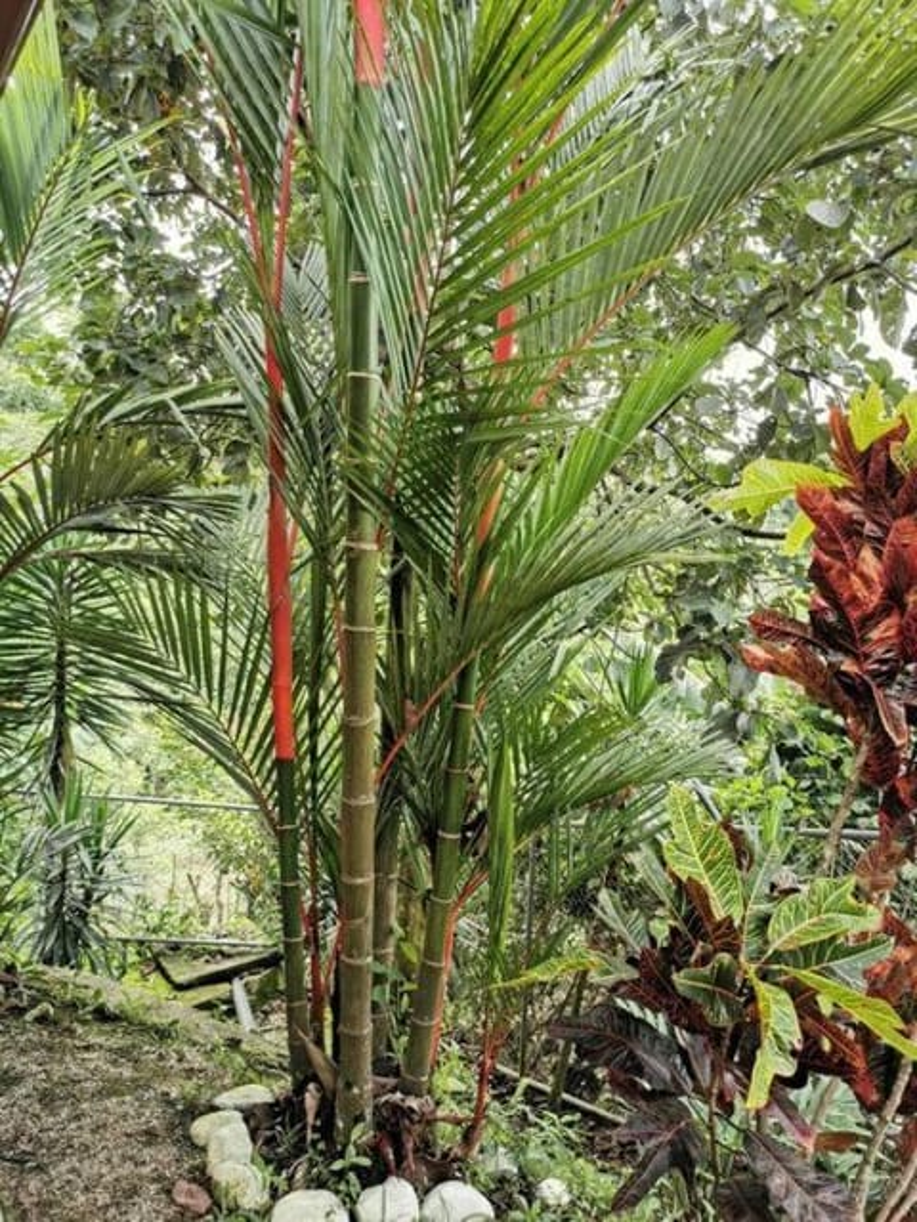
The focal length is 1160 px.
Prompt: Which has the larger depth value, the bamboo stalk at <283, 583> or the broad green leaf at <772, 1041>?
Response: the bamboo stalk

Prompt: how far is it the bamboo stalk at <283, 583> to the tree trunk at <440, 894>
Roughly is fine. Spell it out.
Response: eighty centimetres

Prompt: How far does the white rock at <310, 1207> lie from the point of view of this shot? Roughly is fine. Spell it out.
Response: two hundred sixty-one centimetres

Prompt: Relative to the camera, is the point at <467, 73> nearer than the green bamboo-like trunk at <360, 720>?
Response: yep

Prompt: How far back from the lens is the yellow-green variegated leaf at <774, 485>? Roughly is fine. Spell it out.
Response: two hundred fifty-one centimetres

